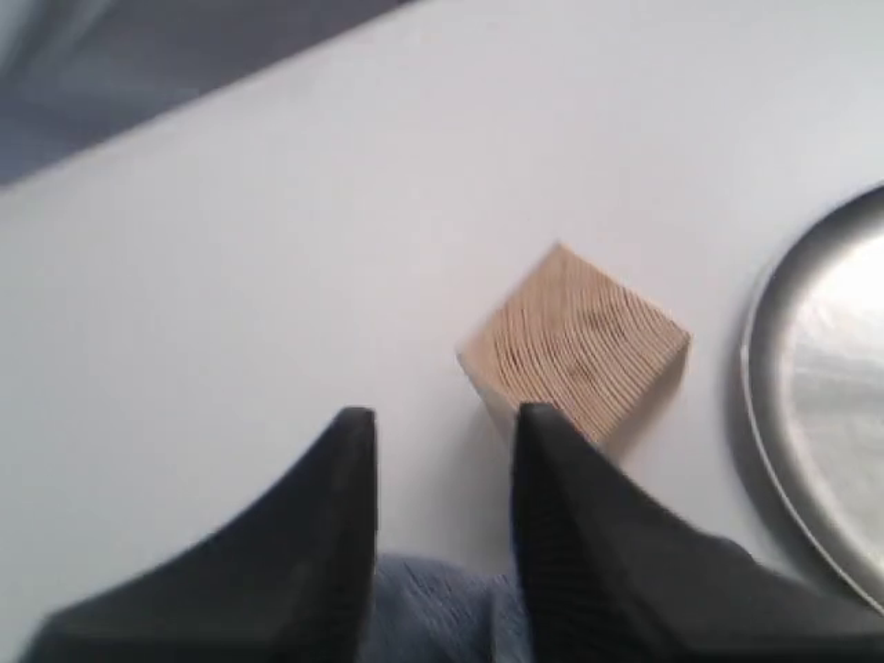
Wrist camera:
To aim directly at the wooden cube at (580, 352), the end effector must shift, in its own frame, down.
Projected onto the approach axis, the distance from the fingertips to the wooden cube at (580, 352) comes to 190 millimeters.
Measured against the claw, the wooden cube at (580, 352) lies right.
